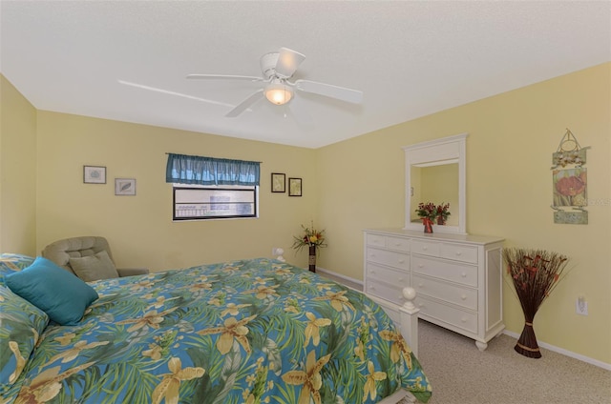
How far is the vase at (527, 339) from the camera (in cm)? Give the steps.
Endpoints: (525, 320), (537, 359)
True size ≈ 35.0 cm
Apparent size = √((537 − 525)² + (359 − 320)²) = 41 px
Focal length ≈ 260 px
Distance = focal length × true size / apparent size = 260 × 35.0 / 41 = 222.0 cm
